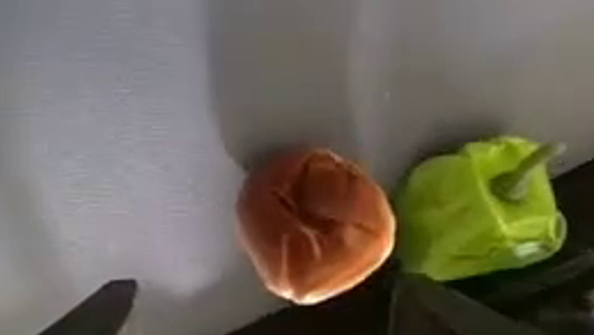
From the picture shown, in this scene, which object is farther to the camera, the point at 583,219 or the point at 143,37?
the point at 583,219

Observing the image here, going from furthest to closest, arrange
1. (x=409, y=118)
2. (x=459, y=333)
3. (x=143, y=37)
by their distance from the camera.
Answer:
(x=409, y=118)
(x=143, y=37)
(x=459, y=333)

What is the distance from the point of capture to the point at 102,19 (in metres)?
0.12

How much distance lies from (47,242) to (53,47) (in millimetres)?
53

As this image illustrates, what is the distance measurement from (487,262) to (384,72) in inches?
1.58

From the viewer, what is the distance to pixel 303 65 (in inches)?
5.45

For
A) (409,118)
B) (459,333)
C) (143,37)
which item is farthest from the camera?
(409,118)

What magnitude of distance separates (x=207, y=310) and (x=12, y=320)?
49mm

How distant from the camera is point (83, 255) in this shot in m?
0.16

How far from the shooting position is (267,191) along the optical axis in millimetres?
130

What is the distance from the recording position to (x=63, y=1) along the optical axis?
0.12 m

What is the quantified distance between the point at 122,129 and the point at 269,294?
2.65 inches

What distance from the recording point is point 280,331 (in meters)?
0.18

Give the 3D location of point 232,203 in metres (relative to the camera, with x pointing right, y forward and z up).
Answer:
(-0.014, 0.161, -0.008)

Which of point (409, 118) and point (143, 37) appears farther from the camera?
point (409, 118)

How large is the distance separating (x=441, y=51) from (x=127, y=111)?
5.9 centimetres

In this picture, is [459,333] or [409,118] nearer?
[459,333]

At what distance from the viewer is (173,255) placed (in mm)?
170

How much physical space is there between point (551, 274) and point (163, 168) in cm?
7.9

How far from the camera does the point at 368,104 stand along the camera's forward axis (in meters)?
0.15

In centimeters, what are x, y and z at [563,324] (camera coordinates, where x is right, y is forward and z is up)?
(5.2, 15.7, -3.2)

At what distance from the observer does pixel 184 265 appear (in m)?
0.17

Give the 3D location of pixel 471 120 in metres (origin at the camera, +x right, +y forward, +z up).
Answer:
(0.035, 0.159, 0.009)
